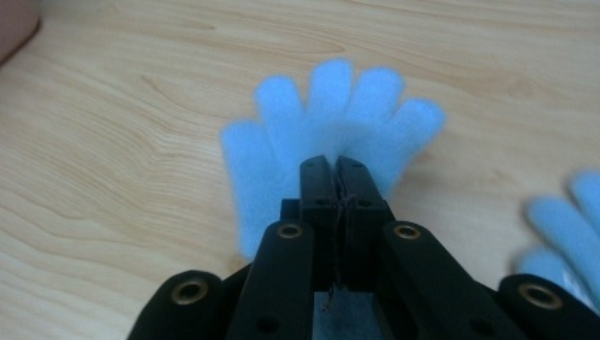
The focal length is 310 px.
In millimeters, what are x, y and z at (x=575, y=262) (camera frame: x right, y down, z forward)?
(107, 36, 119)

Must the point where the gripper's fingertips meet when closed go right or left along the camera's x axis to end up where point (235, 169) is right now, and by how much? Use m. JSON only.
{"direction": "left", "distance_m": 0.041}

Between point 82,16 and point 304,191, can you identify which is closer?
point 304,191

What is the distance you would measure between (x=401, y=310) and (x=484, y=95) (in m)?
0.152

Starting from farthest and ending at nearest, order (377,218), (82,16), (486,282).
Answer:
1. (82,16)
2. (486,282)
3. (377,218)

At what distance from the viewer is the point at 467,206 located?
14.2cm

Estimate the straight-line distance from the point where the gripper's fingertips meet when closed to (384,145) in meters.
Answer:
0.051

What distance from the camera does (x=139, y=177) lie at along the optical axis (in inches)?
6.68

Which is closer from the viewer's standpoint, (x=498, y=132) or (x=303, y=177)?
(x=303, y=177)

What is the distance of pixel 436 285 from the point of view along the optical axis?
0.055 meters

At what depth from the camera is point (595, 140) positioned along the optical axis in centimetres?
15.1

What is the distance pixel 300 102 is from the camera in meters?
0.177

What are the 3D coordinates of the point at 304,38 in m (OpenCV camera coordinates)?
(0.004, -0.089, 0.209)

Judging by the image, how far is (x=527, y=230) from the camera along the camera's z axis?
134mm

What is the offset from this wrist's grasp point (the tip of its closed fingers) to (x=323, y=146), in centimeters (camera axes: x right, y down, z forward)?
(0.3, -1.8, 4.4)

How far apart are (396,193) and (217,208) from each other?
0.089 meters

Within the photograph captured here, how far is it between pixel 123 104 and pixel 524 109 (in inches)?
9.33

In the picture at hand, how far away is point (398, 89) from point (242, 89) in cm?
9.3

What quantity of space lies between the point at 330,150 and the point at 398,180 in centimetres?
3.5

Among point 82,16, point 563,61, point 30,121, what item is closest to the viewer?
point 563,61

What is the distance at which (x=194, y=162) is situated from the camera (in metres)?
0.171

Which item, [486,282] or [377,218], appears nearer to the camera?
[377,218]

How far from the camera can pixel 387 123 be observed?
0.506ft

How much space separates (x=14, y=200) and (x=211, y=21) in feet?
0.553

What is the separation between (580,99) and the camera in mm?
163

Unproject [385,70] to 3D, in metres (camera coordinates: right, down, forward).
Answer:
(0.053, -0.061, 0.187)

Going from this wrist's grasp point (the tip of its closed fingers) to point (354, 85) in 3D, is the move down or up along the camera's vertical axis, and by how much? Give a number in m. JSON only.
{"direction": "up", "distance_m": 0.055}
